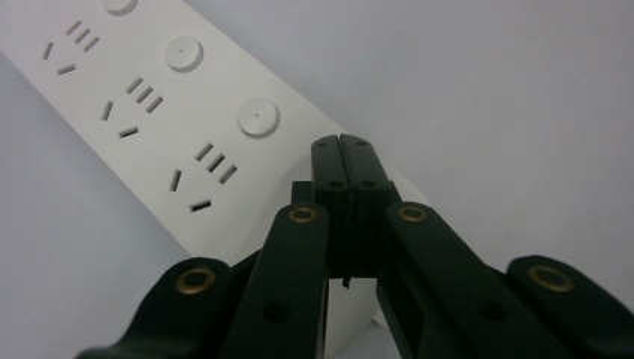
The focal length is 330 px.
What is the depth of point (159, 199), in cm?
11.6
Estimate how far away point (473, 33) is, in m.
0.150
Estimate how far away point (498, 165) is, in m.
0.135
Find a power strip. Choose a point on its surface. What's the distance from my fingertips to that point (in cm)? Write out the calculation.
Where the fingertips would meet: at (346, 185), depth ≈ 11.2 cm
Power strip: at (190, 118), depth ≈ 12.1 cm
Forward = object depth − fingertip depth = 12.1 − 11.2 = 0.9 cm
Right of the fingertips ≈ -5.7 cm
Down from the fingertips ≈ -2.5 cm
Straight-line distance = √(forward² + right² + down²) = √(0.9² + (-5.7)² + (-2.5)²) = 6.3 cm
